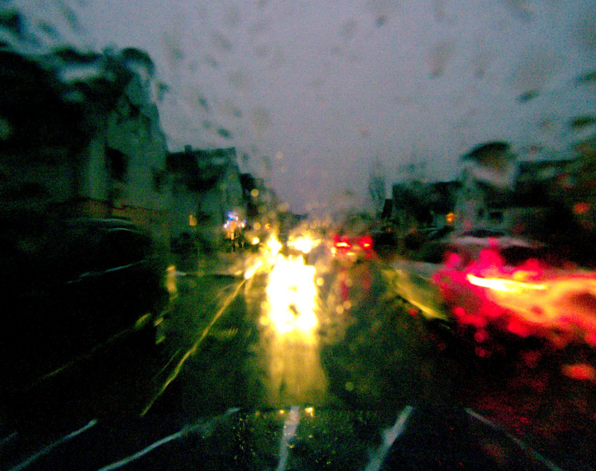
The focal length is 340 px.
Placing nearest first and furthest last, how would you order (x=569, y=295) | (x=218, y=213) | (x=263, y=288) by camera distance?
(x=569, y=295) < (x=263, y=288) < (x=218, y=213)

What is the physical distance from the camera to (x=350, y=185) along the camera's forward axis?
38304 mm

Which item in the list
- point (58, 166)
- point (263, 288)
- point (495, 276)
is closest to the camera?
point (495, 276)

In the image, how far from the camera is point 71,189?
11.9 metres

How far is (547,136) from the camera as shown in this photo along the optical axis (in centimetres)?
823

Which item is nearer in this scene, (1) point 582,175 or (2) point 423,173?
(1) point 582,175

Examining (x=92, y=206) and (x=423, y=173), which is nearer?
(x=92, y=206)

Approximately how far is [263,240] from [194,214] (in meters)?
7.12

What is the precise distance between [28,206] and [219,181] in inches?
783

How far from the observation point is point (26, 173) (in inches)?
467

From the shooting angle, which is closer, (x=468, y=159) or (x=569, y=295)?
(x=569, y=295)

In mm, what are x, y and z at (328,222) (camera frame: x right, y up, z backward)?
(6214, 2541, -69513)

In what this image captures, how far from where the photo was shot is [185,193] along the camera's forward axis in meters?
32.7

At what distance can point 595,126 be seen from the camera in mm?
7834

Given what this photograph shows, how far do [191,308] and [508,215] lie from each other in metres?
35.8

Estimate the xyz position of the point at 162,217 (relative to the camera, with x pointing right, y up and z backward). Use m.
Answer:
(-7.42, 0.98, -18.38)

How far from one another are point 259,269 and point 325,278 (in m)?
5.22

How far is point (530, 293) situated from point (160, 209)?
17.6m

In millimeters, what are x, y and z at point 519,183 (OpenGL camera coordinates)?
(23234, 5377, -35678)

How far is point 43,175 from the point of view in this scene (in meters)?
11.9

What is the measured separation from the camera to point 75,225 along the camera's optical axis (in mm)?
11587

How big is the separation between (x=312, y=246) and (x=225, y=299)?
1191 cm

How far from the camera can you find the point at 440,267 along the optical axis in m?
5.24
